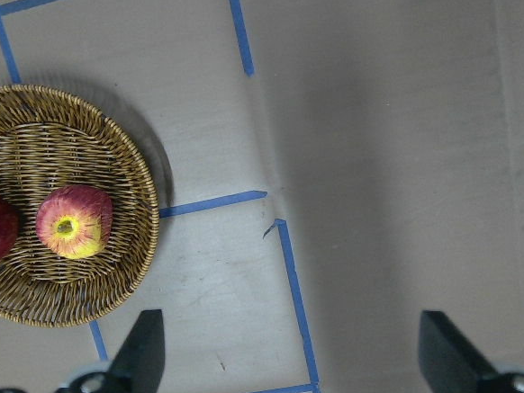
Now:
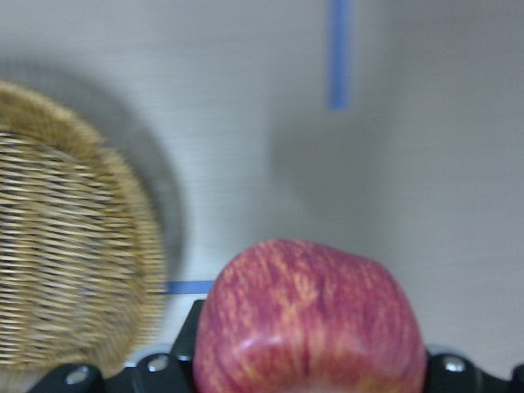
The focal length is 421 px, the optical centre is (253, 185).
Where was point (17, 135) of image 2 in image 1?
[47, 123]
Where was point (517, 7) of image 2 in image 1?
out of view
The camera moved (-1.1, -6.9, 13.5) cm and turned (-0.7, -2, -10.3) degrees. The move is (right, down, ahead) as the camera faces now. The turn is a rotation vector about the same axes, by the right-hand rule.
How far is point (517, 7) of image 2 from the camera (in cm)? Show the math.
In image 1: out of view, so can't triangulate
Depth ≈ 26.0 cm
